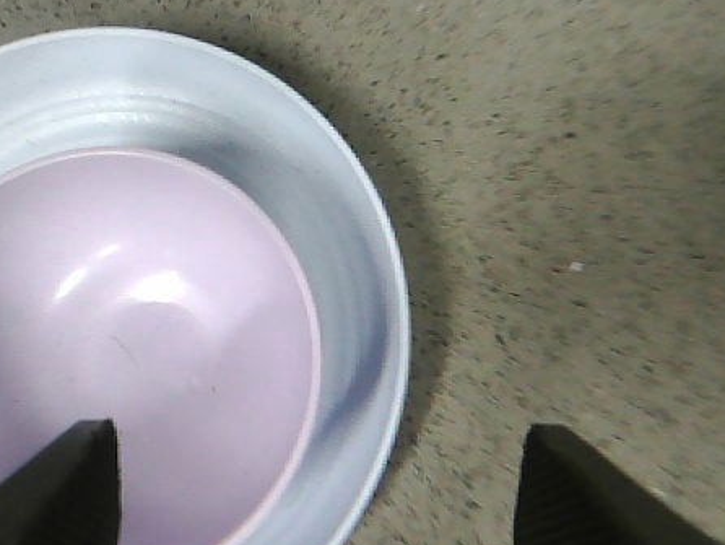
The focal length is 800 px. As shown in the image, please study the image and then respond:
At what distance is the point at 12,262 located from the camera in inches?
10.48

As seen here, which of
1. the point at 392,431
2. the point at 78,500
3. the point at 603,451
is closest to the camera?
the point at 78,500

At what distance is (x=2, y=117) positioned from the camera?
291 millimetres

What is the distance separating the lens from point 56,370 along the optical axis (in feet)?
0.887

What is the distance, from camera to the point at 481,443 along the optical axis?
26.6 centimetres

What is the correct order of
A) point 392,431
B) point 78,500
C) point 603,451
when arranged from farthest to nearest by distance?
point 603,451, point 392,431, point 78,500

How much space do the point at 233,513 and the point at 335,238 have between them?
9.2 centimetres

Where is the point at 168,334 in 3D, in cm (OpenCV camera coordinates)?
(-6.6, 2.1, 27.0)

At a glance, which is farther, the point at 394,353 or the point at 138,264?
the point at 138,264

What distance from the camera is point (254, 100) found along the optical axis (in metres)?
0.275

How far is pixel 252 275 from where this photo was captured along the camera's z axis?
0.869 ft

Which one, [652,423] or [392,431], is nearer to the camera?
[392,431]

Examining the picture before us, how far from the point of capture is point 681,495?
0.851 ft

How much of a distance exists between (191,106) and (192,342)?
84mm

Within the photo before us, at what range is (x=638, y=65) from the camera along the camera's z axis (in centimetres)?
29.4

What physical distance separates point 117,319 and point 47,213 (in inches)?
1.67

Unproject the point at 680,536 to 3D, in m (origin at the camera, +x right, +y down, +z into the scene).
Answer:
(0.034, 0.028, 0.087)

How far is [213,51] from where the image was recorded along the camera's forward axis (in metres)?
0.274

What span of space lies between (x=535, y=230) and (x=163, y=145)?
13.5 cm

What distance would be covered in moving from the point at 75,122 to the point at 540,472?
238mm

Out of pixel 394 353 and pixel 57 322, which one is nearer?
pixel 394 353

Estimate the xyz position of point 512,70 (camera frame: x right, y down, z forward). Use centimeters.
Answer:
(5.5, -7.3, 29.6)

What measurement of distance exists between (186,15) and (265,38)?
0.109 feet
